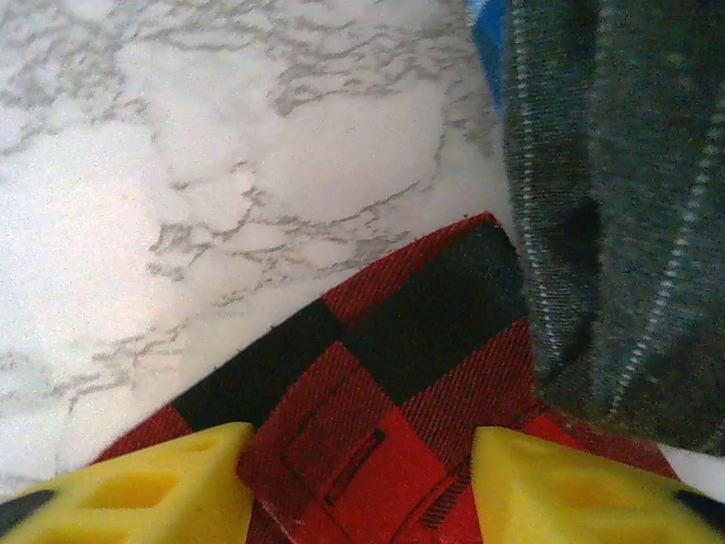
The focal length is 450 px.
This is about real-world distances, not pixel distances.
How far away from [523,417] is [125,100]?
3.98 inches

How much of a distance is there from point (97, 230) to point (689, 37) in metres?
0.098

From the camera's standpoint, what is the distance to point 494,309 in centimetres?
8.9

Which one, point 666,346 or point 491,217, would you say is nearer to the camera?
point 666,346

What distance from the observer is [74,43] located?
0.085 metres

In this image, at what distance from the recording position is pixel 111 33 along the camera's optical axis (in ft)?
0.280

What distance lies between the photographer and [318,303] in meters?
0.093

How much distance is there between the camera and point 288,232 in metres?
0.092

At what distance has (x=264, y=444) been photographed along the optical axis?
0.082m

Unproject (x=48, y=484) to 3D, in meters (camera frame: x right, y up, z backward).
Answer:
(-0.047, -0.031, -0.066)

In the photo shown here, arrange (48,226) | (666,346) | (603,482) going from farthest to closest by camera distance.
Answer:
(48,226) > (603,482) > (666,346)

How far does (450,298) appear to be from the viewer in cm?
8.9

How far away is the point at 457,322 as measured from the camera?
0.290 feet

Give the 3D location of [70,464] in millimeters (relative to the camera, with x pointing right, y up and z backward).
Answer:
(-64, -41, -97)

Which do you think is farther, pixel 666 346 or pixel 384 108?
pixel 384 108

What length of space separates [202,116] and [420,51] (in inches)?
1.79

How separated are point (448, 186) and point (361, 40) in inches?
1.32

